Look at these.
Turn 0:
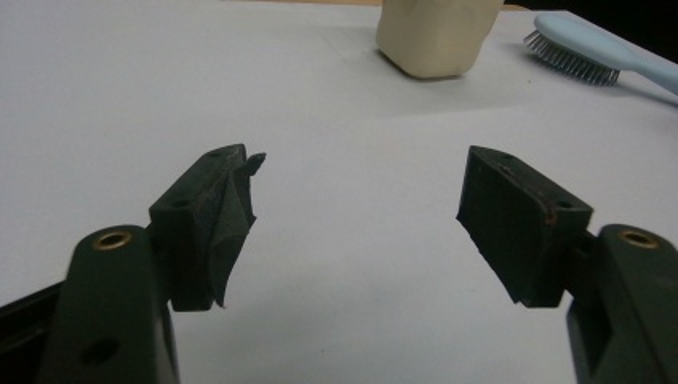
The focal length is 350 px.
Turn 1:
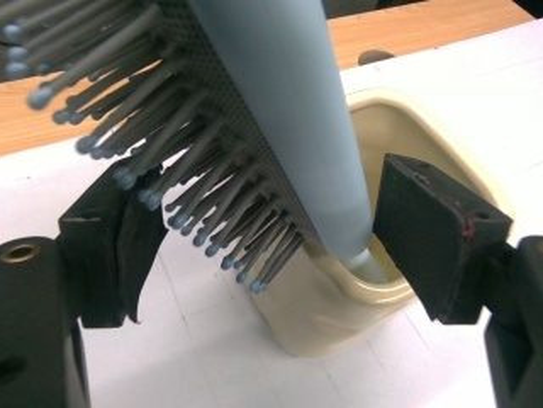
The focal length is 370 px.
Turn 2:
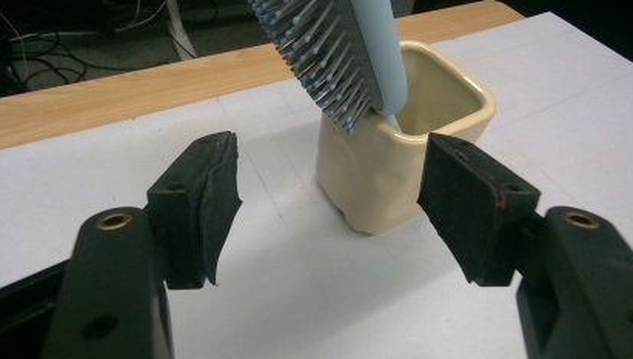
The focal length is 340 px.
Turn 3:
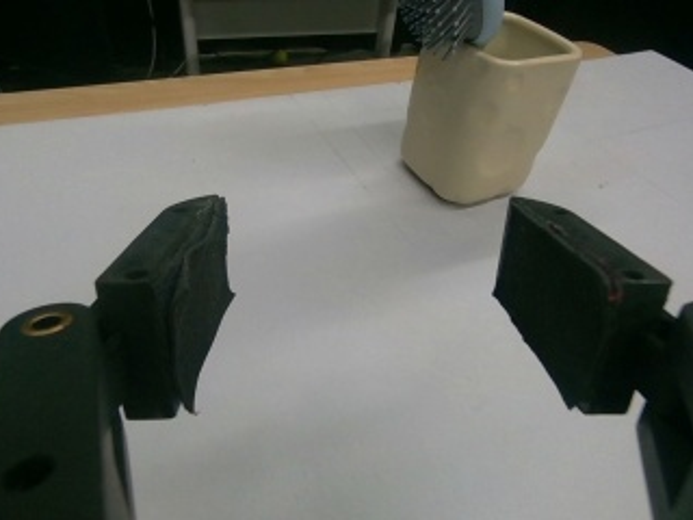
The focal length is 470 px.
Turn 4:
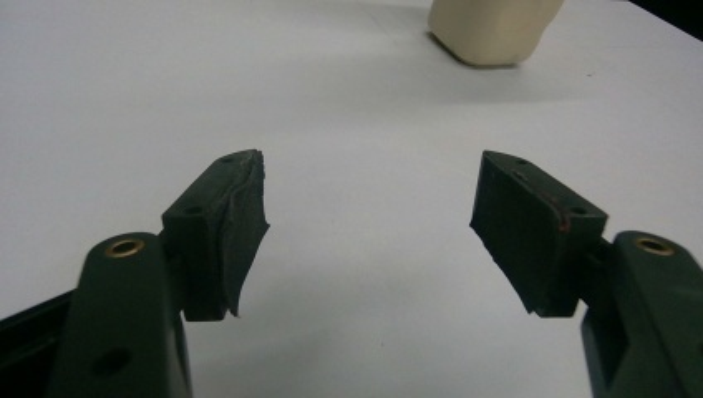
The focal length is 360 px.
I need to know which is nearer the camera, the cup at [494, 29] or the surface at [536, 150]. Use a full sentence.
Between the cup at [494, 29] and the surface at [536, 150], the one that comes first in depth is the surface at [536, 150].

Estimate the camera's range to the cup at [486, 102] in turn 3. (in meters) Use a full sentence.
Relative to the camera, the cup at [486, 102] in turn 3 sits at a depth of 0.282 m.

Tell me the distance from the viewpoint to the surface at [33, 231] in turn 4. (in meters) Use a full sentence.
Measured from the camera, the surface at [33, 231] in turn 4 is 0.132 m away.

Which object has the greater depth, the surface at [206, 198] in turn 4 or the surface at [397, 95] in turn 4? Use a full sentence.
For the surface at [206, 198] in turn 4 versus the surface at [397, 95] in turn 4, the deeper object is the surface at [397, 95] in turn 4.

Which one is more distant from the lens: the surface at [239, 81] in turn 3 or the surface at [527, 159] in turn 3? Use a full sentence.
Of the surface at [239, 81] in turn 3 and the surface at [527, 159] in turn 3, the more remote from the camera is the surface at [239, 81] in turn 3.

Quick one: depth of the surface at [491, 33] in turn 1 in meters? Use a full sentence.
The z-distance from the camera to the surface at [491, 33] in turn 1 is 0.406 m.

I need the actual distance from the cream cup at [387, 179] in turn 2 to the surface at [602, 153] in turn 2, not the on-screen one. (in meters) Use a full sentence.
The direct distance between the cream cup at [387, 179] in turn 2 and the surface at [602, 153] in turn 2 works out to 0.292 m.

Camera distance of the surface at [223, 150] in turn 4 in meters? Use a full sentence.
The camera sees the surface at [223, 150] in turn 4 at a depth of 0.181 m.

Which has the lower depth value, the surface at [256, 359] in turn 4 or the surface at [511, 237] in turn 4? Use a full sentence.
Of the surface at [511, 237] in turn 4 and the surface at [256, 359] in turn 4, the one nearer the lens is the surface at [511, 237] in turn 4.

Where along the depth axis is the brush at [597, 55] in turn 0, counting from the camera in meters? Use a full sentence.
The range from the camera to the brush at [597, 55] in turn 0 is 0.367 m.

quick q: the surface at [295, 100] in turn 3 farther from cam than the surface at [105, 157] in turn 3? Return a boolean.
true

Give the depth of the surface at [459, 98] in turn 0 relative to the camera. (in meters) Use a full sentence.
The camera sees the surface at [459, 98] in turn 0 at a depth of 0.309 m.

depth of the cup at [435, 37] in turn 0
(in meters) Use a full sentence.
Measured from the camera, the cup at [435, 37] in turn 0 is 0.285 m away.

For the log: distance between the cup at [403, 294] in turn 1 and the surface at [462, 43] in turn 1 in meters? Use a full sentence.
Measured in 3D, the distance from the cup at [403, 294] in turn 1 to the surface at [462, 43] in turn 1 is 0.369 m.

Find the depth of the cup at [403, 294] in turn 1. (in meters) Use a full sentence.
The camera sees the cup at [403, 294] in turn 1 at a depth of 0.116 m.

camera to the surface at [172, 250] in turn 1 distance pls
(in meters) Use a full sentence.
The z-distance from the camera to the surface at [172, 250] in turn 1 is 0.225 m.

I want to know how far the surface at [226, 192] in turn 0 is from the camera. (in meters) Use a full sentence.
The picture puts the surface at [226, 192] in turn 0 at a depth of 0.090 m.

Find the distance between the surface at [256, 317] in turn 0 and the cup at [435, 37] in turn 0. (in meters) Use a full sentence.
In the real scene, the surface at [256, 317] in turn 0 and the cup at [435, 37] in turn 0 are separated by 0.257 m, point to point.

